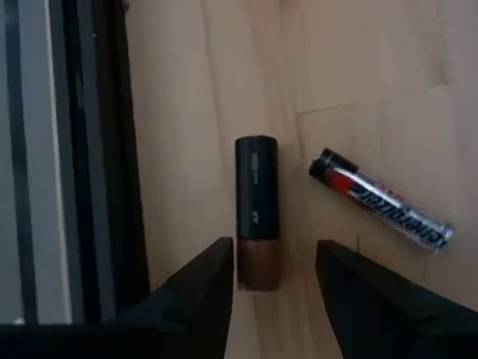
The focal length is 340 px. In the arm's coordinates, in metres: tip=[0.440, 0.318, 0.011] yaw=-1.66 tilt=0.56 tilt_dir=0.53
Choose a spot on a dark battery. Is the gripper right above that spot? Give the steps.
Dark battery: at (257, 211)
Going straight down, the gripper lands at: (274, 253)
Gap right in the picture ≈ -0.002 m
Gap up in the picture ≈ 0.013 m
Picture right, in the arm's axes = (cos(yaw), sin(yaw)) = (cos(-1.66), sin(-1.66)) = (-0.089, -0.996)
Picture up, in the arm's axes = (-sin(yaw), cos(yaw)) = (0.996, -0.089)
Move = gap right · picture right + gap up · picture up = -0.002 · (-0.089, -0.996) + 0.013 · (0.996, -0.089) = (0.013, 0.001) m
Target = tip + move = (0.440, 0.318) + (0.013, 0.001) = (0.453, 0.319) m
Distance to move = √(0.013² + 0.001²) = 0.013 m
Lined up (within 0.02 m)? 0.013 < 0.02, so yes
